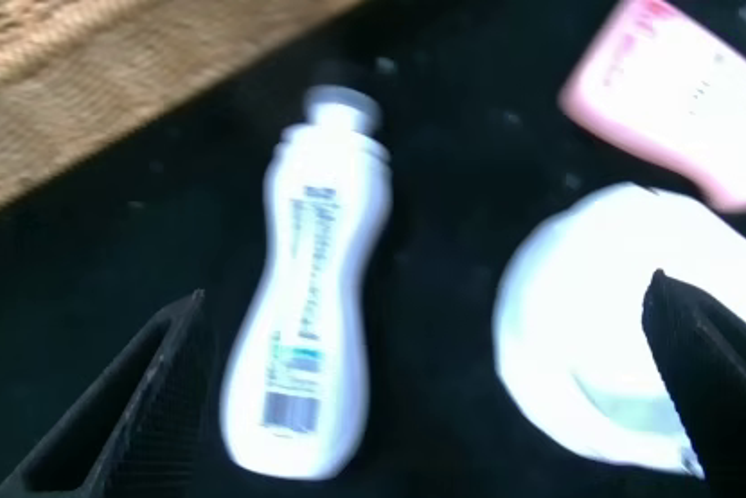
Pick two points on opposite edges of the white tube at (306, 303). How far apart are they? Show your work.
Real size ≈ 13.6 cm
Opposite edges: (285, 476), (334, 87)
Apparent size = √((334 − 285)² + (476 − 87)²) = 392 px
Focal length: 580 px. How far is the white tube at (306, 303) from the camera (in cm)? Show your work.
Depth = focal length × real size / apparent size = 580 × 13.6 / 392 = 20.1 cm
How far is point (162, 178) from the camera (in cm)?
23.1
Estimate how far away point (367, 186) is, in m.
0.201
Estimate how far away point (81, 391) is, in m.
0.223
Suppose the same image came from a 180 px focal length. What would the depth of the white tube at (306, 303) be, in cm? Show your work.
Depth = focal length × real size / apparent size = 180 × 13.6 / 392 = 6.2 cm
